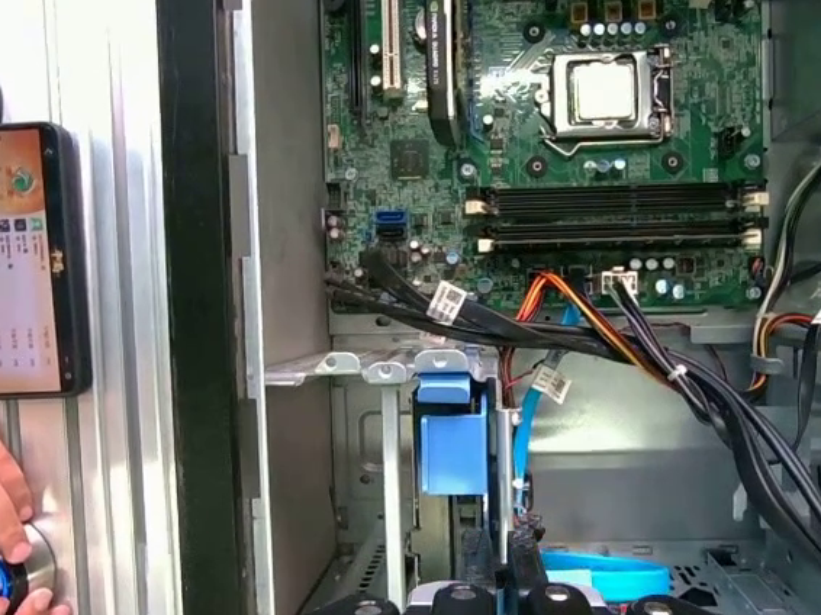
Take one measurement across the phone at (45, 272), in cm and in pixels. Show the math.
Real size ~ 16.5 cm
Opposite edges: (45, 124), (45, 396)
Apparent size = 396 - 124 = 272 px
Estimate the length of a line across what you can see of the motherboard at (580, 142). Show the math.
Real size ~ 24.3 cm
Opposite edges: (327, 142), (763, 142)
Apparent size = 763 - 327 = 436 px
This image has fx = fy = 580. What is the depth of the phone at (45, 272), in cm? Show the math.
Depth = focal length * real size / apparent size = 580 * 16.5 / 272 = 35.2 cm
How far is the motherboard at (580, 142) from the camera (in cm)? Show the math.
Depth = focal length * real size / apparent size = 580 * 24.3 / 436 = 32.3 cm
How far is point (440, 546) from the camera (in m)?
0.19
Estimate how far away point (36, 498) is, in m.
0.36
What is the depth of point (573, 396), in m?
0.34
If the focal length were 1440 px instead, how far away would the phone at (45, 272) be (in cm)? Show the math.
Depth = focal length * real size / apparent size = 1440 * 16.5 / 272 = 87.4 cm
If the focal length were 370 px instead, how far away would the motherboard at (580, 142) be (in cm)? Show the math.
Depth = focal length * real size / apparent size = 370 * 24.3 / 436 = 20.6 cm
